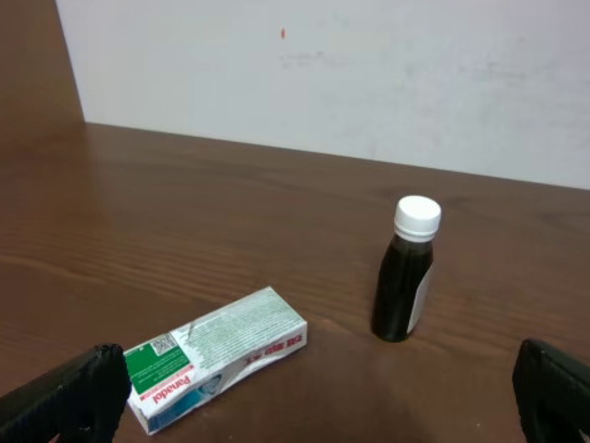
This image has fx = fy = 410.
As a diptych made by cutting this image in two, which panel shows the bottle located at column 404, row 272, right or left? right
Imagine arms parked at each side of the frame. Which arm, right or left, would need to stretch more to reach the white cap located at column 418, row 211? left
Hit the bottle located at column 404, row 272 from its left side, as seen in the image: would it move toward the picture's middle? no
